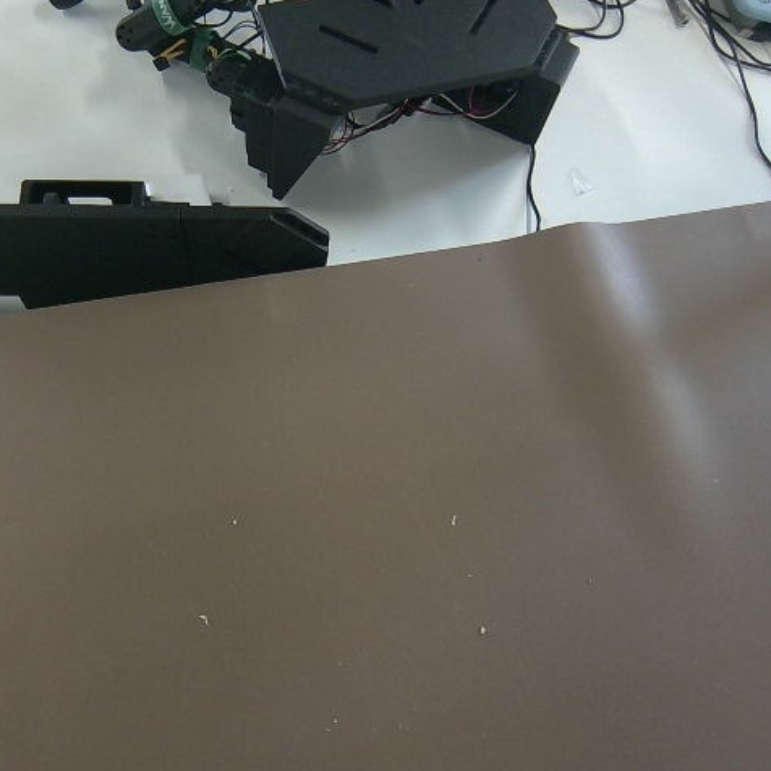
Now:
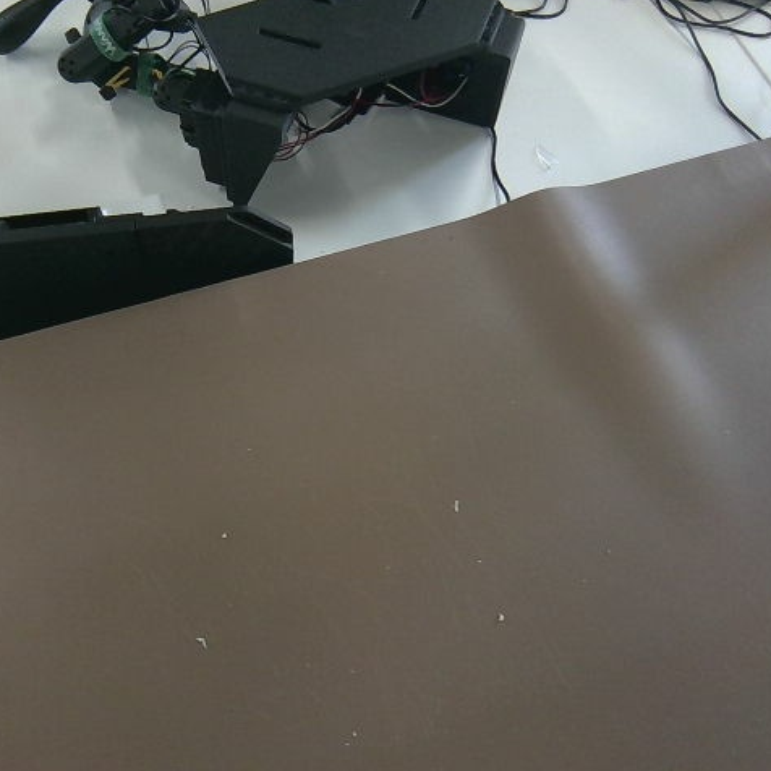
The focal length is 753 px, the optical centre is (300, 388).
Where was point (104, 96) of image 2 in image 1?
[157, 66]
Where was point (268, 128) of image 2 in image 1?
[316, 128]
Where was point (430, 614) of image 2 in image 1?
[416, 618]
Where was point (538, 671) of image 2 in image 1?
[509, 681]
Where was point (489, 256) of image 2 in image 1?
[515, 282]
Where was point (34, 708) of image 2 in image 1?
[43, 661]
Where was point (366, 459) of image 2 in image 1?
[375, 465]
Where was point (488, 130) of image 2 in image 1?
[528, 147]
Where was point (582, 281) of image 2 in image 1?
[600, 317]
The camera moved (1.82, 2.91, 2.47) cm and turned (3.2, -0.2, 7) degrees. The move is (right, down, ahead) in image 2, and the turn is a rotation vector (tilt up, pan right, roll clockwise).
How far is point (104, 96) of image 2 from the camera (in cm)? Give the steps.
Match in image 1: (157, 66)
Lens distortion: small
With the camera's turn undone = (157, 66) rotated by (-3.2, 0.2, -7) degrees = (128, 134)
Parallax in y = 134 - 96 = 38 px
Pixels from centre = 134 - 388 = -254 px
Depth = (focal length * move down - pixels from centre * move ahead) / parallax = (753 * 2.91 - (-254) * 2.47) / 38 = (2191.23 - (-627.38)) / 38 = 2818.61 / 38 = 74.2 cm
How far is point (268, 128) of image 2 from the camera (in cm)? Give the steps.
Match in image 1: (316, 128)
Lens distortion: small
With the camera's turn undone = (316, 128) rotated by (-3.2, 0.2, -7) degrees = (290, 174)
Parallax in y = 174 - 128 = 46 px
Pixels from centre = 174 - 388 = -214 px
Depth = (focal length * move down - pixels from centre * move ahead) / parallax = (753 * 2.91 - (-214) * 2.47) / 46 = (2191.23 - (-528.58)) / 46 = 2719.81 / 46 = 59.1 cm
